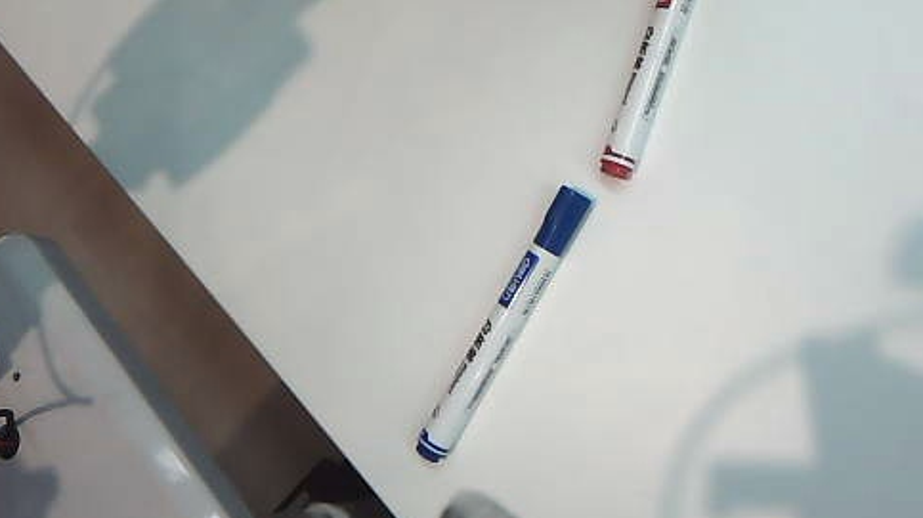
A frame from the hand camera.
Horizontally, is the gripper to the left or right of the red-ended white marker near [662, 41] in the frame?

Left.

Please indicate whether the blue marker near [564, 218] is to the right or left of the gripper jaws in the image.

Right.

which way does the red-ended white marker near [662, 41] move in the image to get to the blue marker near [564, 218], up or down?

Down.

Is advancing the gripper 63 cm too little to take its fingertips up to the blue marker near [564, 218]? Return a boolean.

False

